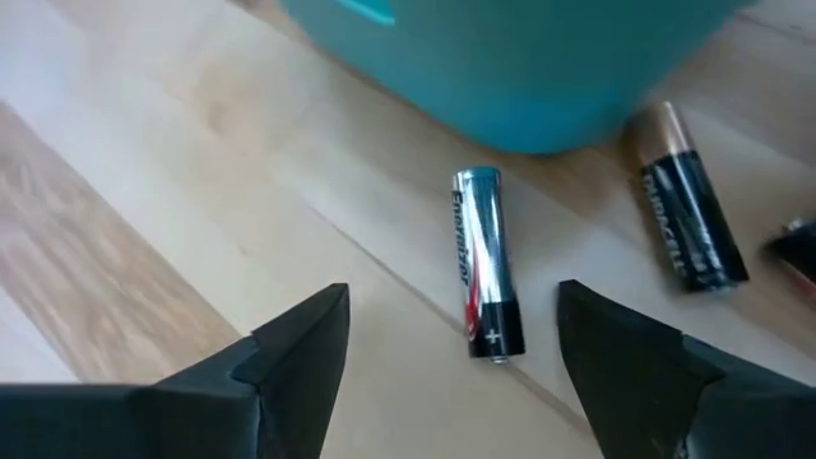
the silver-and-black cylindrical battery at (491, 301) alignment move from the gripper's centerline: 0.8 cm to the right / 0.6 cm up
